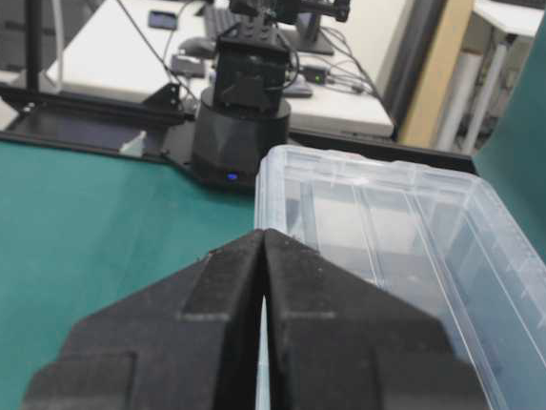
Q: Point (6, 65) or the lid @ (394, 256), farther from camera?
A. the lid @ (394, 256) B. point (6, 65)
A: B.
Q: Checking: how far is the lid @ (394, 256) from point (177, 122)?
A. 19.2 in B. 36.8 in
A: A.
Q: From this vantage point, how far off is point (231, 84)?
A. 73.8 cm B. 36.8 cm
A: A.
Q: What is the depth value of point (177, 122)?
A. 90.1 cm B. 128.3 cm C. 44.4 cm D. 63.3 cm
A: A.
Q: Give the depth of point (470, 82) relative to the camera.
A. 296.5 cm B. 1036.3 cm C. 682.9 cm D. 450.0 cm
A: A.
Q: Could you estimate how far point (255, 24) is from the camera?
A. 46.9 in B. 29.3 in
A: B.
